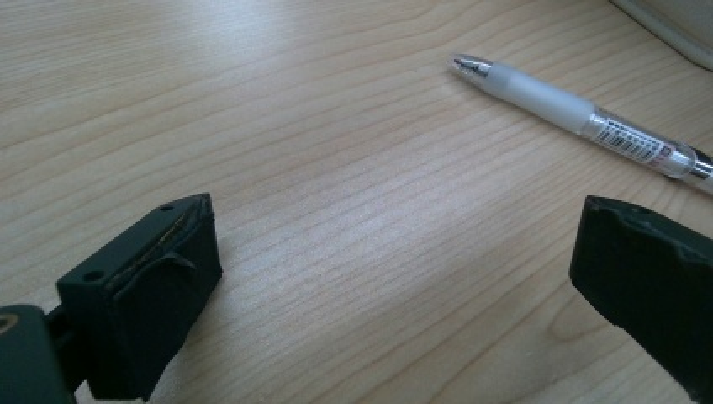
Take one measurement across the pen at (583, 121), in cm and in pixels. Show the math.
True span ≈ 1.1 cm
Edges: (578, 134), (591, 103)
Apparent span = sqrt((591 - 578)^2 + (134 - 103)^2) = 34 px
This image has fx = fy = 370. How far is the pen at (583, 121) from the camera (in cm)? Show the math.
Distance from the camera = focal length * true span / apparent span = 370 * 1.1 / 34 = 12.0 cm
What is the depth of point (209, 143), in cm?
11.4
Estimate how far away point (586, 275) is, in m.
0.08
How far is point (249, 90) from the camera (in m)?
0.13
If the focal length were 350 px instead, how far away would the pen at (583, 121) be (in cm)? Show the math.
Distance from the camera = focal length * true span / apparent span = 350 * 1.1 / 34 = 11.3 cm
